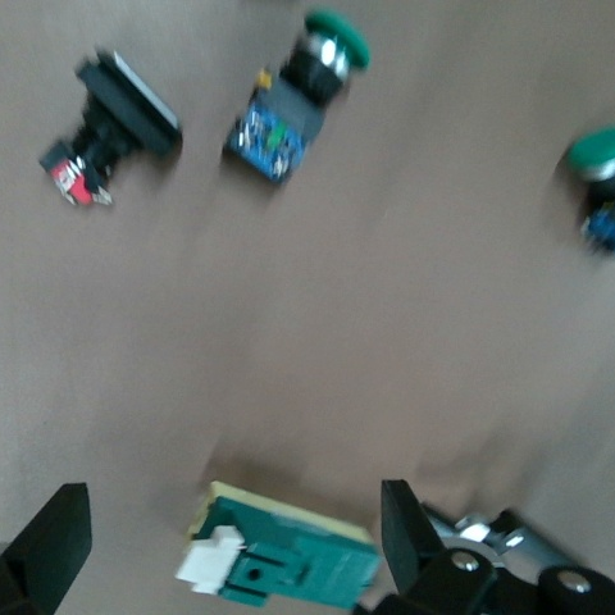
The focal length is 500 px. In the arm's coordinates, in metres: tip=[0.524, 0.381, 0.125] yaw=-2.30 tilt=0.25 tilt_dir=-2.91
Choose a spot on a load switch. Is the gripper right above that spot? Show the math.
Load switch: at (285, 564)
Where the gripper would land: (200, 357)
Error right in the picture ≈ 0.040 m
Error up in the picture ≈ -0.115 m
Picture right, in the arm's axes = (cos(yaw), sin(yaw)) = (cos(-2.30), sin(-2.30)) = (-0.666, -0.746)
Picture up, in the arm's axes = (-sin(yaw), cos(yaw)) = (0.746, -0.666)
Move = error right × picture right + error up × picture up = 0.040 × (-0.666, -0.746) + (-0.115) × (0.746, -0.666) = (-0.112, 0.047) m
Goal = tip + move = (0.524, 0.381) + (-0.112, 0.047) = (0.412, 0.428) m
Length of the move = √((-0.112)² + 0.047²) = 0.121 m
Lined up (within 0.02 m)? 0.121 ≥ 0.02, so no
